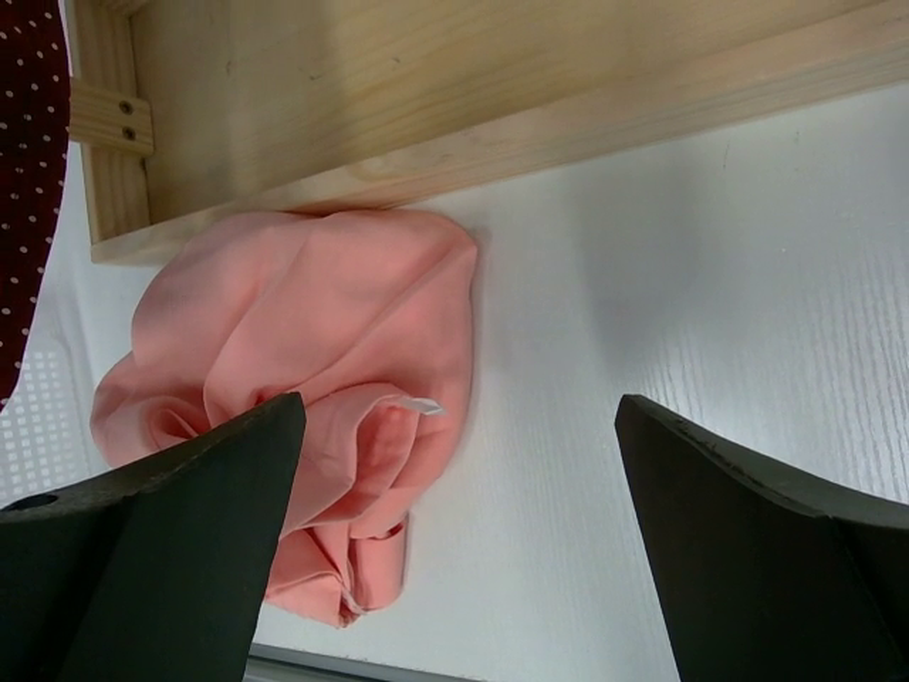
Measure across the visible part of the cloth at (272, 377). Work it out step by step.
Real size ~ 22.4 cm
Edge pixels: (134, 325), (454, 447)
Apparent size = sqrt((454 - 134)**2 + (447 - 325)**2) = 342 px
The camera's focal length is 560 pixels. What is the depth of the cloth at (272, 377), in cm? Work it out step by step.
Depth = focal length * real size / apparent size = 560 * 22.4 / 342 = 36.7 cm
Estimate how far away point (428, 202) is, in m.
0.359
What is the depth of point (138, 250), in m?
0.446
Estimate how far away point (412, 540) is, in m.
0.393
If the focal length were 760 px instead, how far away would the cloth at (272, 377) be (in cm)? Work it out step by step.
Depth = focal length * real size / apparent size = 760 * 22.4 / 342 = 49.8 cm
